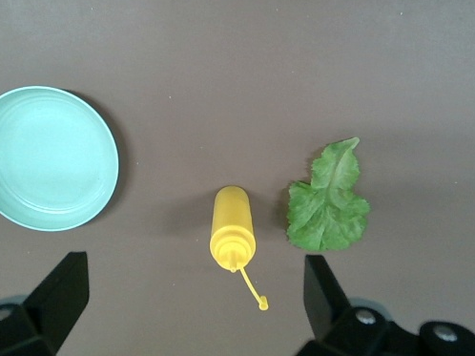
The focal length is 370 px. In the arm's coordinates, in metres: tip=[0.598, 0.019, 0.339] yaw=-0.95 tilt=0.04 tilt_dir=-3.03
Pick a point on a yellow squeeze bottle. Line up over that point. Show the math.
Yellow squeeze bottle: pixel (233, 239)
Going straight down, the gripper lands at: (218, 134)
Offset right in the picture ≈ 0.017 m
Offset up in the picture ≈ -0.082 m
Picture right, in the arm's axes = (cos(yaw), sin(yaw)) = (cos(-0.95), sin(-0.95)) = (0.582, -0.813)
Picture up, in the arm's axes = (-sin(yaw), cos(yaw)) = (0.813, 0.582)
Move = offset right * picture right + offset up * picture up = 0.017 * (0.582, -0.813) + (-0.082) * (0.813, 0.582) = (-0.057, -0.062) m
Goal = tip + move = (0.598, 0.019) + (-0.057, -0.062) = (0.541, -0.043) m
Distance to move = sqrt((-0.057)^2 + (-0.062)^2) = 0.084 m
Already lined up (within 0.02 m)? 0.084 >= 0.02, so no
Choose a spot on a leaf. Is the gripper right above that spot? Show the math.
Leaf: pixel (326, 217)
Going straight down, the gripper lands at: (218, 134)
Offset right in the picture ≈ 0.147 m
Offset up in the picture ≈ -0.115 m
Picture right, in the arm's axes = (cos(yaw), sin(yaw)) = (cos(-0.95), sin(-0.95)) = (0.582, -0.813)
Picture up, in the arm's axes = (-sin(yaw), cos(yaw)) = (0.813, 0.582)
Move = offset right * picture right + offset up * picture up = 0.147 * (0.582, -0.813) + (-0.115) * (0.813, 0.582) = (-0.008, -0.186) m
Goal = tip + move = (0.598, 0.019) + (-0.008, -0.186) = (0.590, -0.167) m
Distance to move = sqrt((-0.008)^2 + (-0.186)^2) = 0.186 m
Lined up (within 0.02 m)? 0.186 >= 0.02, so no
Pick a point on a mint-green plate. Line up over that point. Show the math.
Mint-green plate: pixel (44, 159)
Going straight down, the gripper lands at: (218, 134)
Offset right in the picture ≈ -0.240 m
Offset up in the picture ≈ -0.031 m
Picture right, in the arm's axes = (cos(yaw), sin(yaw)) = (cos(-0.95), sin(-0.95)) = (0.582, -0.813)
Picture up, in the arm's axes = (-sin(yaw), cos(yaw)) = (0.813, 0.582)
Move = offset right * picture right + offset up * picture up = -0.240 * (0.582, -0.813) + (-0.031) * (0.813, 0.582) = (-0.165, 0.177) m
Goal = tip + move = (0.598, 0.019) + (-0.165, 0.177) = (0.433, 0.196) m
Distance to move = sqrt((-0.165)^2 + 0.177^2) = 0.242 m
Already lined up (within 0.02 m)? 0.242 >= 0.02, so no
